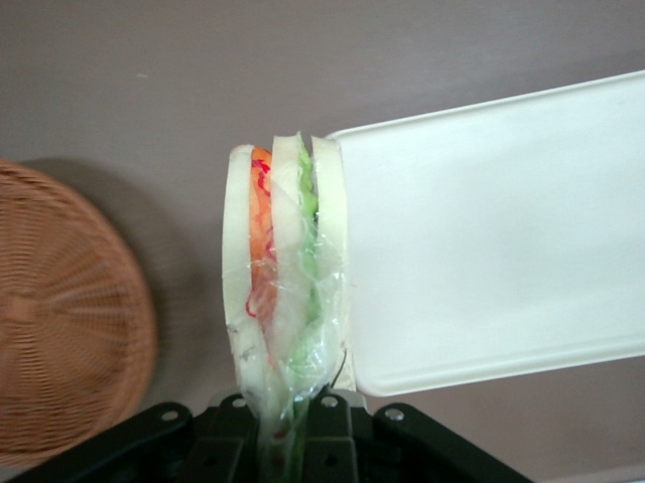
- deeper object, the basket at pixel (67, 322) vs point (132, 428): the basket at pixel (67, 322)
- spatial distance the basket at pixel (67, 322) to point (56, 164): 6.1 in
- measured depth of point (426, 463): 3.6 in
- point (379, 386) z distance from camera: 15.8 in
